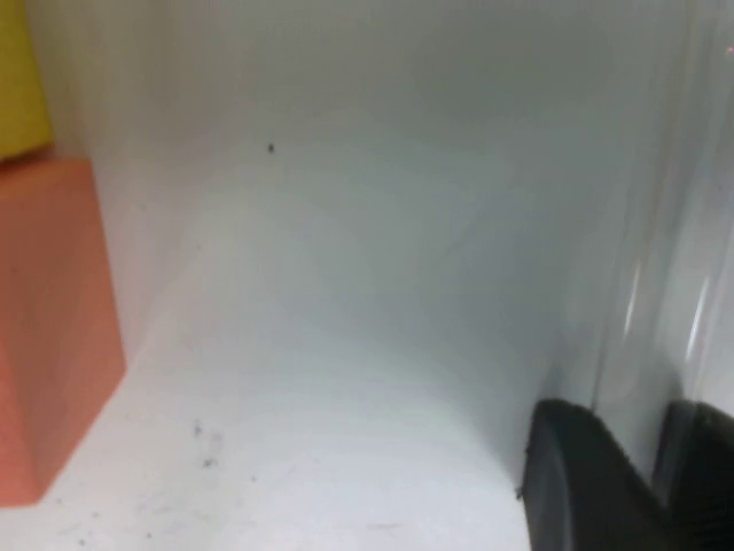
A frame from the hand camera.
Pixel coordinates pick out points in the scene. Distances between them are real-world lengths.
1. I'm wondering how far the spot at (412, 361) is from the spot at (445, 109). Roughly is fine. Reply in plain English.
Roughly 4 cm.
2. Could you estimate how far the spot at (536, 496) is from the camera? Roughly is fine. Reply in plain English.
11 cm from the camera.
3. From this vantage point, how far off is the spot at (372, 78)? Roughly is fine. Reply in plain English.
10 cm.
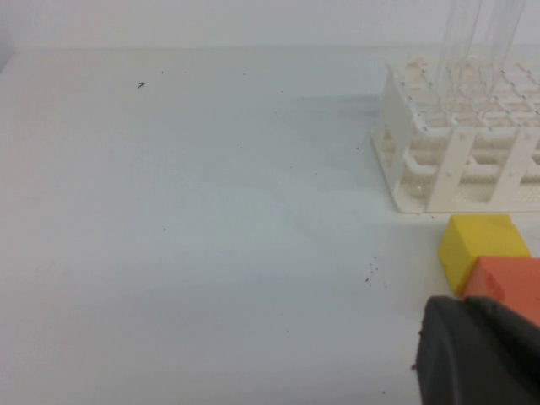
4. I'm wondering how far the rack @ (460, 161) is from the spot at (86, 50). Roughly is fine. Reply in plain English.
Roughly 44 cm.
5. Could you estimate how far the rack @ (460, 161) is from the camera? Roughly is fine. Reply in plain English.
32 cm from the camera.
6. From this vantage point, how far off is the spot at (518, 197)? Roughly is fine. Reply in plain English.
35 cm.
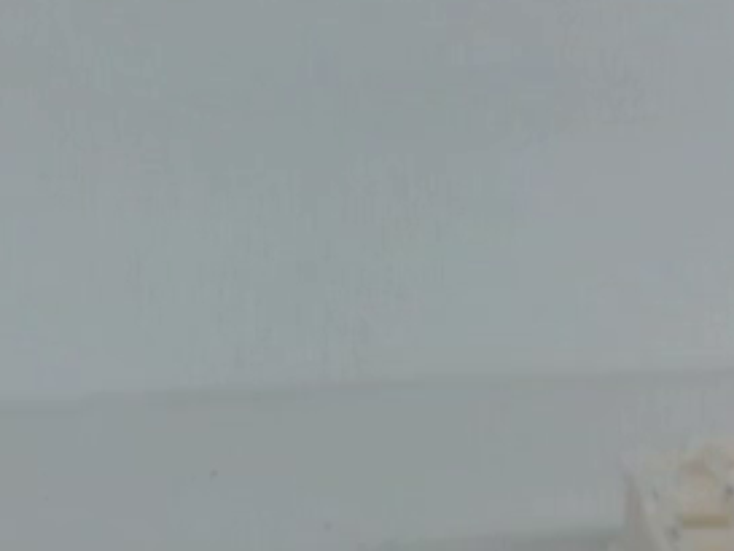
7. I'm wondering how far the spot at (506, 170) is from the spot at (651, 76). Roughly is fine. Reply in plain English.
Roughly 6 cm.
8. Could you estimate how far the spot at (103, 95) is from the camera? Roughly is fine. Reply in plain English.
57 cm from the camera.
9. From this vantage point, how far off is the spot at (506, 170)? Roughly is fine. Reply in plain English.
61 cm.
